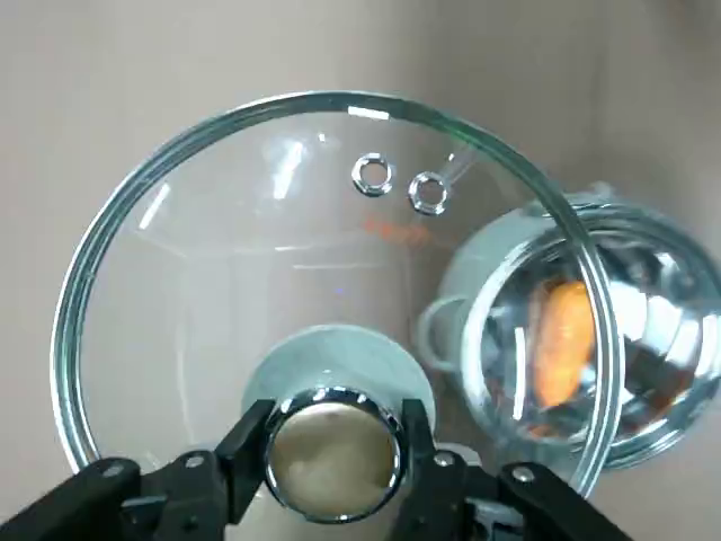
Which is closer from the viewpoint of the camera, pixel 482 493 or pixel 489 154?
pixel 482 493

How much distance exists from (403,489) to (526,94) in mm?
443

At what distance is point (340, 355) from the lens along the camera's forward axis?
15.3 centimetres

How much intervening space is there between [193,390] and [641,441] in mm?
432

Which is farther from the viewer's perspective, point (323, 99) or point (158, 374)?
point (158, 374)

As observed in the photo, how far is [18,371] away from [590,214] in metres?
0.643

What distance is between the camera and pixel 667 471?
0.547 metres

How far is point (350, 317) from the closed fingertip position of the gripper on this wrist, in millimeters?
297

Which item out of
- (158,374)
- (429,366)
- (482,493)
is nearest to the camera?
(482,493)

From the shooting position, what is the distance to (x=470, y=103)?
18.32 inches

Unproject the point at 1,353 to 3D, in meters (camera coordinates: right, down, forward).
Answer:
(-0.425, 0.090, 0.510)

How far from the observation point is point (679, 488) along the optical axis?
55.1cm

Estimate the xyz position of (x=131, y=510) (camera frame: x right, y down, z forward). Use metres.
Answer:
(-0.051, 0.052, 0.096)

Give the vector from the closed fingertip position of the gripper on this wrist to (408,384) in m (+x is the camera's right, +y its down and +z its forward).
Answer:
(0.025, -0.012, 0.000)

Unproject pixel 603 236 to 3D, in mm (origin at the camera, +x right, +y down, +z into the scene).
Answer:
(221, -37, 399)

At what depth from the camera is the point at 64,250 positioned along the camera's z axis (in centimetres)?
48.8

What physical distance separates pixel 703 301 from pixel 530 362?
6.48 inches

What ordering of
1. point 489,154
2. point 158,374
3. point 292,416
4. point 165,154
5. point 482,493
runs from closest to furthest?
1. point 482,493
2. point 292,416
3. point 165,154
4. point 489,154
5. point 158,374

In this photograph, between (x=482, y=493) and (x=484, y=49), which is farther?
(x=484, y=49)

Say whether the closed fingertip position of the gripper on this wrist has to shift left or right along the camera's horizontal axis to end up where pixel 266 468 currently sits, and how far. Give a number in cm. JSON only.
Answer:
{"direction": "left", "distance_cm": 2.0}

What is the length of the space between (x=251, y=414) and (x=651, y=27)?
21.81 inches

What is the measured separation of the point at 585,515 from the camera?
8.6 centimetres

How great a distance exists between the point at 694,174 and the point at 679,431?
27.8 centimetres

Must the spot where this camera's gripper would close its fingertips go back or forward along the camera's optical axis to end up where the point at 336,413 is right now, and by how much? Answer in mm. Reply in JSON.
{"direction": "back", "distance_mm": 27}

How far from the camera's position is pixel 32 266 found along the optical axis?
1.612 feet

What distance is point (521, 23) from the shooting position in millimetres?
451

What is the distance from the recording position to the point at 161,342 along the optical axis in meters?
0.405
